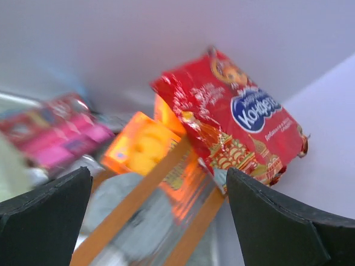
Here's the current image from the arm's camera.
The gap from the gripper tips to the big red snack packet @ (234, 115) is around 213 mm.
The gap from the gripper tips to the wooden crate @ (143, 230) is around 178 mm.
